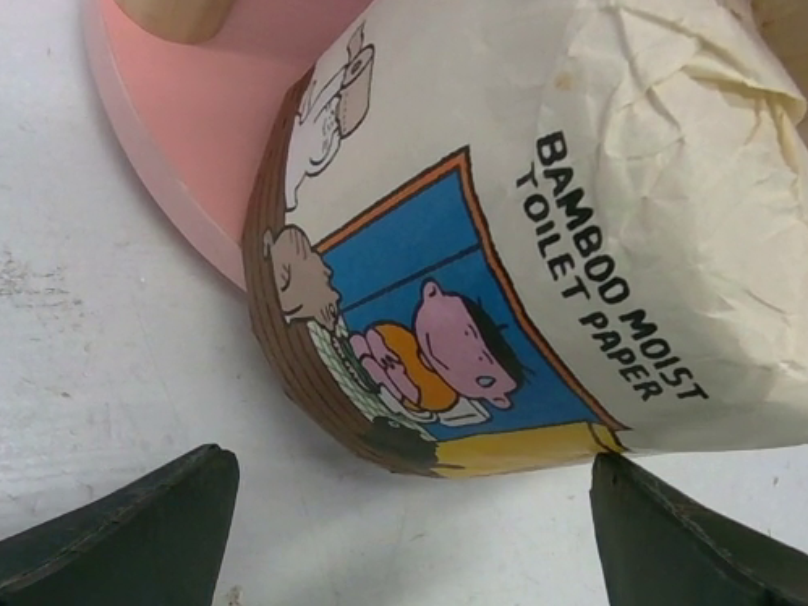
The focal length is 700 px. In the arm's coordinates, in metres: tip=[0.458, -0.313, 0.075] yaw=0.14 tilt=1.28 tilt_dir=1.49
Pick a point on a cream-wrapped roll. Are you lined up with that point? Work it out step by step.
Cream-wrapped roll: pixel (606, 237)
Where the gripper would land if it went straight down: (409, 464)
Gap right in the image ≈ -0.017 m (measured in the arm's xy plane; from this camera angle, the point appears right of the landing spot)
Gap up in the image ≈ 0.017 m
Image right, in the arm's axes = (cos(yaw), sin(yaw)) = (cos(0.14), sin(0.14)) = (0.990, 0.140)
Image up, in the arm's axes = (-sin(yaw), cos(yaw)) = (-0.140, 0.990)
Move = gap right × image right + gap up × image up = -0.017 × (0.990, 0.140) + 0.017 × (-0.140, 0.990) = (-0.019, 0.014) m
New position = tip + move = (0.458, -0.313) + (-0.019, 0.014) = (0.439, -0.299) m
Distance to move = √((-0.019)² + 0.014²) = 0.024 m
Lined up (within 0.02 m)? 0.024 ≥ 0.02, so no
